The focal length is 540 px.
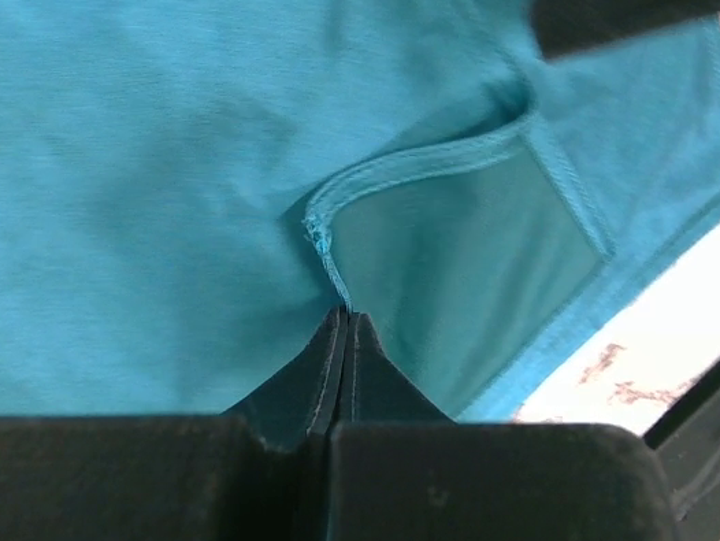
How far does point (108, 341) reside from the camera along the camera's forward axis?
0.139 m

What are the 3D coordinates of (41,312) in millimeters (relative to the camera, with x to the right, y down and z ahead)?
(-77, 10, 130)

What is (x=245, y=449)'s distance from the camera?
1.60 inches

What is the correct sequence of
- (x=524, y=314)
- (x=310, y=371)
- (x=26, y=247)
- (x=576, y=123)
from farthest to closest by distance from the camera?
(x=524, y=314) > (x=576, y=123) > (x=26, y=247) > (x=310, y=371)

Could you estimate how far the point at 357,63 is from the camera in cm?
13.4

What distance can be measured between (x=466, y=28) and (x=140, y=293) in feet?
0.361

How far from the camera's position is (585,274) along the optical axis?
0.193 meters

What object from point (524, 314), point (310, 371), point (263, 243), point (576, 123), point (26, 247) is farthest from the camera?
point (524, 314)

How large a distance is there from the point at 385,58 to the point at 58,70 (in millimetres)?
75

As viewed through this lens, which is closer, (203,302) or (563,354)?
(203,302)

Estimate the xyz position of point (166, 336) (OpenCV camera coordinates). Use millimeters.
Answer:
(-52, 17, 144)

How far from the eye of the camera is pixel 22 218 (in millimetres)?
121

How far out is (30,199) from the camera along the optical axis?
0.120m

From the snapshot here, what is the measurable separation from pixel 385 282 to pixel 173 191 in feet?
0.219

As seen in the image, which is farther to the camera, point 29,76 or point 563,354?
point 563,354

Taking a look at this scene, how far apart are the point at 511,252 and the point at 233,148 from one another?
96 millimetres

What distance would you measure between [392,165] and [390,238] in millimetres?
22

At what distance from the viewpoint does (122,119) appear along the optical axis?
0.395ft

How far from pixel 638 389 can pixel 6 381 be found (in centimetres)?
24.0

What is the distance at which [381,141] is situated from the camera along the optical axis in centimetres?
14.5

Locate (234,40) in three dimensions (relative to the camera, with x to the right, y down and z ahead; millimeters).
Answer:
(-29, -53, 122)

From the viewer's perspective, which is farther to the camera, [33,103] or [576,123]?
[576,123]

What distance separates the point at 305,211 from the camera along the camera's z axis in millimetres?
145
